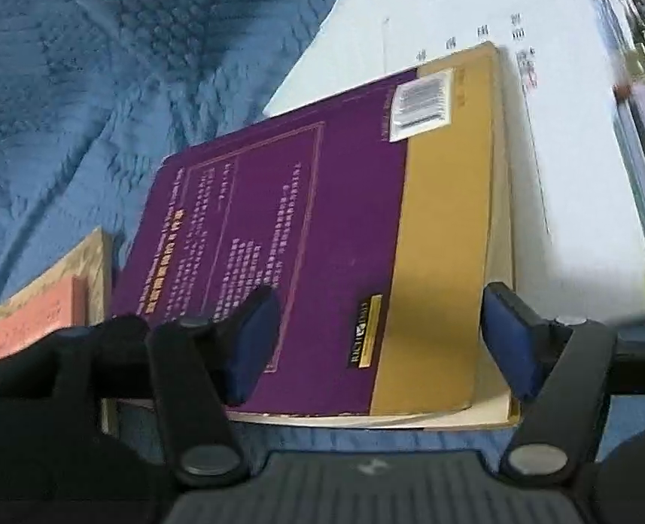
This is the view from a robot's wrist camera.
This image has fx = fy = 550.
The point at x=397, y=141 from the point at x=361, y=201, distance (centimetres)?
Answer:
2.9 cm
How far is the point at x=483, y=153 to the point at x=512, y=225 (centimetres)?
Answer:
2.9 cm
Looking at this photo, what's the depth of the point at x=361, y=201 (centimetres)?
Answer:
21.7 cm
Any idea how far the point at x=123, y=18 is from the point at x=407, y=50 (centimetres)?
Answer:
19.0 cm
